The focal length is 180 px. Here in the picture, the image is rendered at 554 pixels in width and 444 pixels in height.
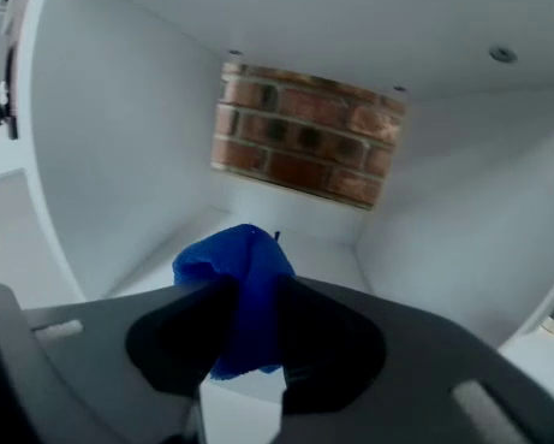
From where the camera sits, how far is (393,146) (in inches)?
11.48

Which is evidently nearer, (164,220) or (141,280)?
(141,280)

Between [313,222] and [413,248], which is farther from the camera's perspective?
[313,222]

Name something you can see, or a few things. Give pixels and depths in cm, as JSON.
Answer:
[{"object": "bunched blue cloth", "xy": [233, 273], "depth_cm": 10.3}]

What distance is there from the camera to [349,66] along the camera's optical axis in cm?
13.6

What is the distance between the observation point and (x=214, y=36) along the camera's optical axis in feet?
0.359

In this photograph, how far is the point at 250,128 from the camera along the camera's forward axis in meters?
0.314

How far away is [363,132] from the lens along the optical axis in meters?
0.290

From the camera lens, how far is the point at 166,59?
0.333 ft

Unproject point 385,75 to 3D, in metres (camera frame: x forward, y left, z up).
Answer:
(0.129, -0.110, 0.136)

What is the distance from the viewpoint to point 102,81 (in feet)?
0.205

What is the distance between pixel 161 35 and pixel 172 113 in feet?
0.244

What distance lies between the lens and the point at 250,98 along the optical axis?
0.286m

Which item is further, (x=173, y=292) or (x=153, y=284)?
(x=153, y=284)

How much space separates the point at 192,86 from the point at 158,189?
12.2 cm

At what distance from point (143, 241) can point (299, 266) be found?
0.618ft

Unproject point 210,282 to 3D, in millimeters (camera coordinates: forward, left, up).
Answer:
(90, 34, -32)

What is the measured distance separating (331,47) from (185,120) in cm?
16.4
